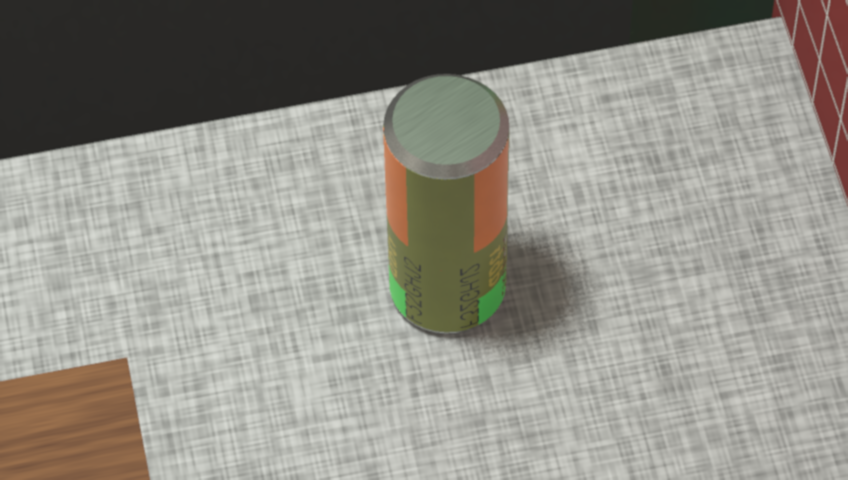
> Edge to edge, how wide is the can at <447, 201>? Answer in metres. Tell me briefly.
Just about 0.05 m.
